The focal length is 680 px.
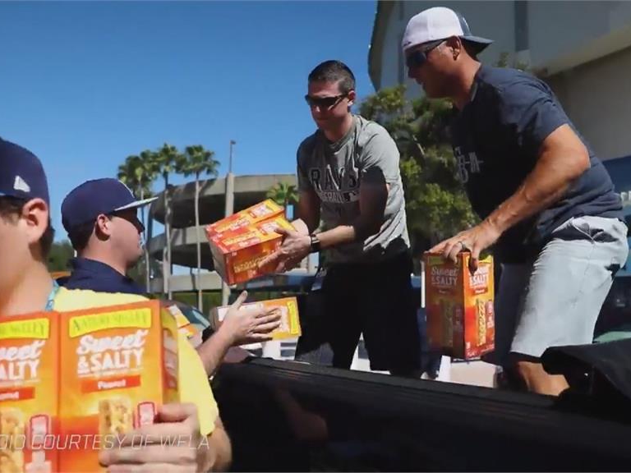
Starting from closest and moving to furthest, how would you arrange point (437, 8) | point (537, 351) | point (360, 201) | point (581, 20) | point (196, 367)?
1. point (196, 367)
2. point (537, 351)
3. point (437, 8)
4. point (360, 201)
5. point (581, 20)

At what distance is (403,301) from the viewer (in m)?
2.93

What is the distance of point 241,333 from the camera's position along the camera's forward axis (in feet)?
7.42

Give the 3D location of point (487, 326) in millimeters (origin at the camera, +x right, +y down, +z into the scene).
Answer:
(579, 303, 2256)

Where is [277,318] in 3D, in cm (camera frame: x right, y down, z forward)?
(-14, 31, 256)

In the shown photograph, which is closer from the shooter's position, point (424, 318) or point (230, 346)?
point (230, 346)

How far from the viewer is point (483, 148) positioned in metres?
2.34

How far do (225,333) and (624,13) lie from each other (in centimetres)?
1965

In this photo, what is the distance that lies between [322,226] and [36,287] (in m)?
2.37

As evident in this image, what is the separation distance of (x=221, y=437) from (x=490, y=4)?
21255mm

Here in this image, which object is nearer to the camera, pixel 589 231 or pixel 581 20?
pixel 589 231

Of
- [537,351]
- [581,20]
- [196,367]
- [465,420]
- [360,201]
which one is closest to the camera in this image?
[465,420]

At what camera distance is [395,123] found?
55.3 ft

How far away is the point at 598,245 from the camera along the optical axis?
2160 mm

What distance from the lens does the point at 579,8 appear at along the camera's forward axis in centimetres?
2065

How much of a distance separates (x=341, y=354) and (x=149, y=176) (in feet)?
122

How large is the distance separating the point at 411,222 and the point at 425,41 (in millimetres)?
13115

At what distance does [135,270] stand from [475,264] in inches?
51.5

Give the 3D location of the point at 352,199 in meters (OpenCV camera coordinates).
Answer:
(0.17, -0.16, 3.02)

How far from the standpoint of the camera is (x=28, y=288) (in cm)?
113

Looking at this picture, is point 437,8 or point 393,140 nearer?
point 437,8

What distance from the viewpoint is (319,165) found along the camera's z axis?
124 inches

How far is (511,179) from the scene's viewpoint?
2330mm
